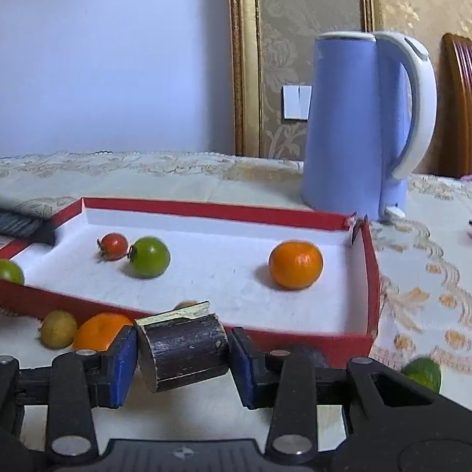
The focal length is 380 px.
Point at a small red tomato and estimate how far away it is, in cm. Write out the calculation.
Pixel: (112, 246)
Endpoints: (99, 253), (127, 239)
Size in pixels = √((127 - 99)² + (253 - 239)²) = 31 px
True size ≈ 2.9 cm
Depth = focal length × true size / size in pixels = 380 × 2.9 / 31 = 35.5 cm
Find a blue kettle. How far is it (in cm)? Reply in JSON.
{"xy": [363, 125], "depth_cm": 38.6}
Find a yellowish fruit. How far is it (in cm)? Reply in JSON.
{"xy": [58, 329], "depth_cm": 24.3}
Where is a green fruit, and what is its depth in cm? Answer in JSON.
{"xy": [5, 269], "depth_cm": 29.7}
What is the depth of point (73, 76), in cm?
103.1
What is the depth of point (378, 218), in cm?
42.1
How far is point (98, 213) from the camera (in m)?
0.44
